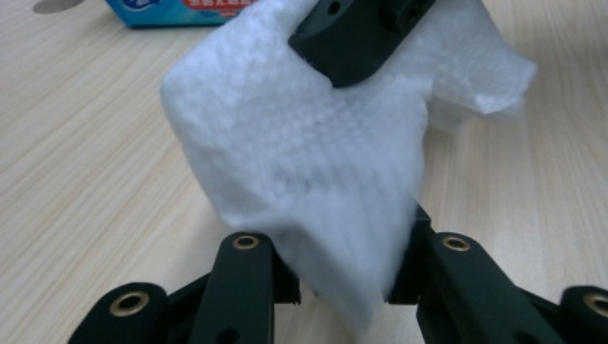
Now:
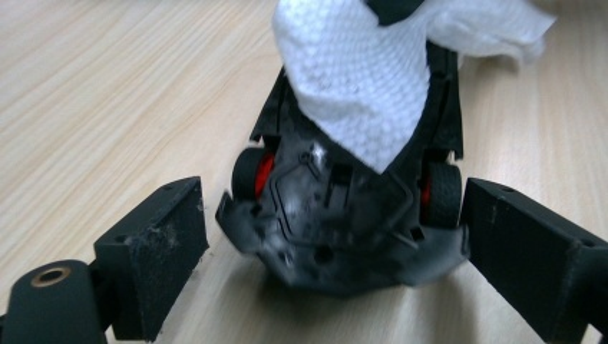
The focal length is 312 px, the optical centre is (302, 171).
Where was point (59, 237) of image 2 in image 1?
[97, 271]
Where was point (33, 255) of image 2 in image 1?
[73, 290]
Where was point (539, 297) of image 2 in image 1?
on the gripper
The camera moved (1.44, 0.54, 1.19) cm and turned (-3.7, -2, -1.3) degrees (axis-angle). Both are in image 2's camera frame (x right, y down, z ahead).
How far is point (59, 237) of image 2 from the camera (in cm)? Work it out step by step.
Match in image 1: (97, 271)
Lens distortion: small
Corrected for the turn = (97, 271) rotated by (3.7, 2, 1.3) degrees = (114, 243)
Parallax in x = 114 - 59 = 55 px
Pixels from centre = 114 - 302 = -188 px
Depth = (focal length · move right - pixels from centre · move ahead) / parallax = (312 · 1.44 - (-188) · 1.19) / 55 = (449.28 - (-223.72)) / 55 = 673 / 55 = 12.2 cm
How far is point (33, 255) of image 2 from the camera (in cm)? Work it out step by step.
Match in image 1: (73, 290)
Lens distortion: small
Corrected for the turn = (73, 290) rotated by (3.7, 2, 1.3) degrees = (92, 260)
Parallax in x = 92 - 33 = 59 px
Pixels from centre = 92 - 302 = -210 px
Depth = (focal length · move right - pixels from centre · move ahead) / parallax = (312 · 1.44 - (-210) · 1.19) / 59 = (449.28 - (-249.9)) / 59 = 699.18 / 59 = 11.9 cm
